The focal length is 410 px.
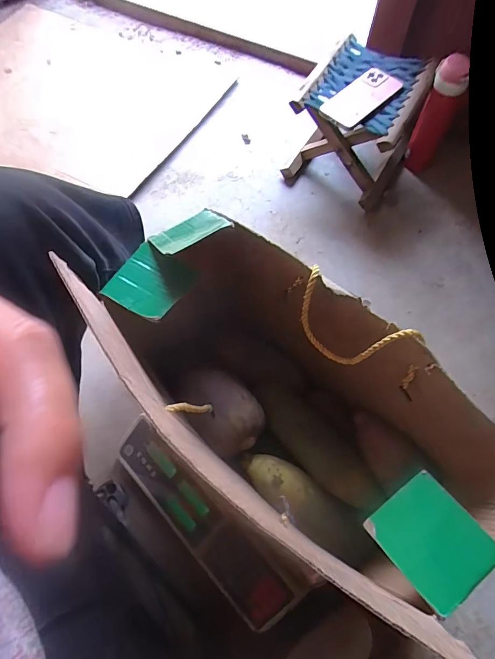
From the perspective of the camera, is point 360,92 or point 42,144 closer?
point 360,92

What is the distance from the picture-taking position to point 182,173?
0.931m

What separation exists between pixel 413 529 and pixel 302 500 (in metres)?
0.157

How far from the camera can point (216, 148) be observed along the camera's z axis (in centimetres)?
97.4

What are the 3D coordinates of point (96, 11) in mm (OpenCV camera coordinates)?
(-460, -971, 1246)

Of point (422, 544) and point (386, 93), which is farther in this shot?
point (386, 93)

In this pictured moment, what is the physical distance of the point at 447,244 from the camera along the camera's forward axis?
0.836m

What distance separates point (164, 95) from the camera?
128.7 cm

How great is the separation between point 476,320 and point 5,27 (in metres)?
1.474

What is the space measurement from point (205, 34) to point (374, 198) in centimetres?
70.7

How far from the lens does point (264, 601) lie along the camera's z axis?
52.7 centimetres

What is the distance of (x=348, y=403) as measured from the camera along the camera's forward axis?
0.509 m

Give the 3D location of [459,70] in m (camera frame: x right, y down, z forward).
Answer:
(0.379, -0.464, 0.729)

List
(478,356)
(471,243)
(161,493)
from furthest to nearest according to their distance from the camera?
1. (471,243)
2. (478,356)
3. (161,493)

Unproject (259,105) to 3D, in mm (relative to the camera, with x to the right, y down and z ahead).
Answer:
(30, -554, 1008)

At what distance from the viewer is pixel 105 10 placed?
1210mm

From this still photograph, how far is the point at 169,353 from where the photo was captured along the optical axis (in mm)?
530

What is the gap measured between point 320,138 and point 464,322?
503 mm

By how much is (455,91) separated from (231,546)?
34.19 inches

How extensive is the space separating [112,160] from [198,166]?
58.1 cm

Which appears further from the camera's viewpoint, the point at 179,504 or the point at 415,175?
the point at 415,175

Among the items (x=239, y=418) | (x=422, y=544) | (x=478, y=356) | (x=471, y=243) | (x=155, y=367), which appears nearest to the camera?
(x=422, y=544)

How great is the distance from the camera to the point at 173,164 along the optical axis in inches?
36.72
